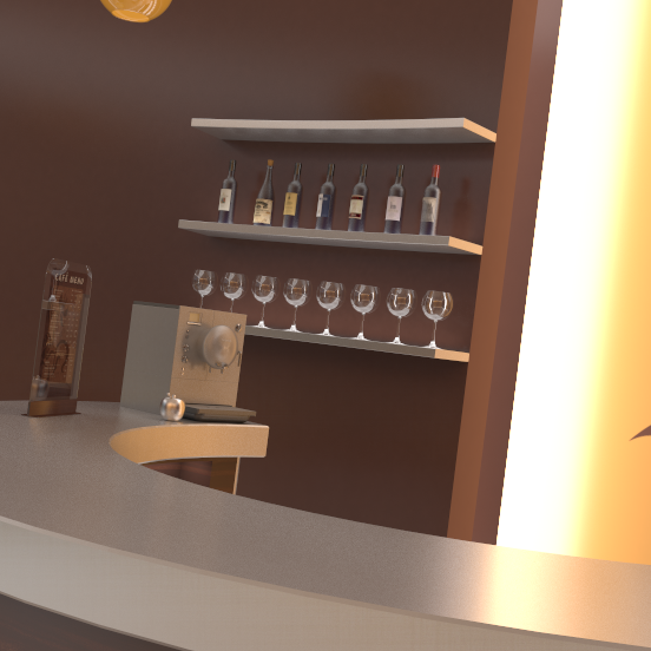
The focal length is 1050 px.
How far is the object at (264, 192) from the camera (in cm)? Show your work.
Endpoints: (268, 159), (262, 225)
Actual span ≈ 28.5 cm
Span in pixels = √((268 - 262)² + (225 - 159)²) = 66 px
Distance = focal length · actual span / span in pixels = 1050 · 28.5 / 66 = 453.4 cm
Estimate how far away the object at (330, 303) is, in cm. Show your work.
Endpoints: (332, 281), (321, 334)
Actual span ≈ 22.4 cm
Span in pixels = √((332 - 321)² + (334 - 281)²) = 54 px
Distance = focal length · actual span / span in pixels = 1050 · 22.4 / 54 = 435.6 cm
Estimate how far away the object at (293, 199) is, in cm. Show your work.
Endpoints: (296, 163), (289, 227)
Actual span ≈ 27.8 cm
Span in pixels = √((296 - 289)² + (227 - 163)²) = 64 px
Distance = focal length · actual span / span in pixels = 1050 · 27.8 / 64 = 456.1 cm
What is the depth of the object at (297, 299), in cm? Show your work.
Endpoints: (300, 278), (289, 330)
Actual span ≈ 22.4 cm
Span in pixels = √((300 - 289)² + (330 - 278)²) = 53 px
Distance = focal length · actual span / span in pixels = 1050 · 22.4 / 53 = 443.8 cm
